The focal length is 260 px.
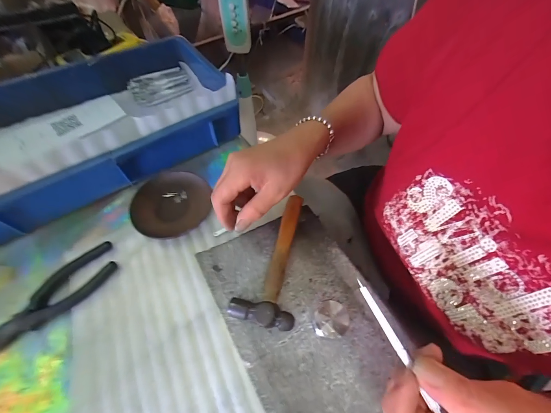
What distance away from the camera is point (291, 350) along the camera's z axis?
24.7 centimetres

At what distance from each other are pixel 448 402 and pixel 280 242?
0.185 meters

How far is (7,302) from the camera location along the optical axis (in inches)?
12.61

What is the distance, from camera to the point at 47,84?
0.473 m

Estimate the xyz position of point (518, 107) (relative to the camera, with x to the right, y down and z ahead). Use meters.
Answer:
(0.168, -0.068, 0.179)

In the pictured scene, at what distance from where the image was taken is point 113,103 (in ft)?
1.672

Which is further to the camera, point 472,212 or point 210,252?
point 210,252

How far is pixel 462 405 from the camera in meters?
0.149

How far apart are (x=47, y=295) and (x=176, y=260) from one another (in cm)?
15.3

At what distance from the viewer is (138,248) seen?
1.158 ft

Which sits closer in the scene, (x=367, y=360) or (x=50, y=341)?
(x=367, y=360)

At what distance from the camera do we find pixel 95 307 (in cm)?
31.4

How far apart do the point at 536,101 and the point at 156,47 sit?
61.7 cm

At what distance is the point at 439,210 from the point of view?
0.236 m

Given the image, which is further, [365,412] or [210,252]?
[210,252]

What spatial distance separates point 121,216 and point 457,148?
417 mm

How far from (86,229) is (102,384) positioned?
20.5cm

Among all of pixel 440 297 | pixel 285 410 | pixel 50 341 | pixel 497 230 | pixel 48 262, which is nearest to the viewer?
pixel 497 230

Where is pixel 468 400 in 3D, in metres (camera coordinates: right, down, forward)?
(0.111, 0.112, 0.149)

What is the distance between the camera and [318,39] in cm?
93.0

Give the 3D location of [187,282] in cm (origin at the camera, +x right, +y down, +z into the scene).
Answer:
(-11.3, 9.8, 33.1)

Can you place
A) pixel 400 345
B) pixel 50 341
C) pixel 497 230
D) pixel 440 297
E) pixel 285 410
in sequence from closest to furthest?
pixel 400 345 < pixel 497 230 < pixel 285 410 < pixel 440 297 < pixel 50 341

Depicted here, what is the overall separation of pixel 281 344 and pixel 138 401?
6.56 inches
